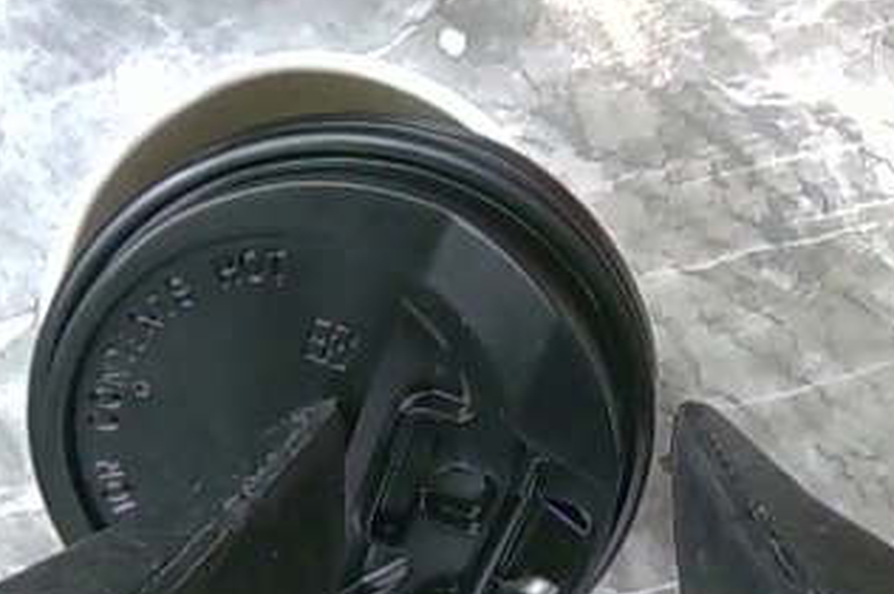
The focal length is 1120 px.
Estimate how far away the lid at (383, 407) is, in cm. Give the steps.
Actual size ≈ 8.1 cm
Endpoints: (111, 223), (610, 561)
Size in pixels = √((610 - 111)² + (561 - 223)²) = 603 px
Depth = focal length · actual size / size in pixels = 1120 · 8.1 / 603 = 15.0 cm
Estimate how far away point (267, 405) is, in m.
0.148
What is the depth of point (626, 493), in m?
0.153
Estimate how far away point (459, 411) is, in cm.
14.7
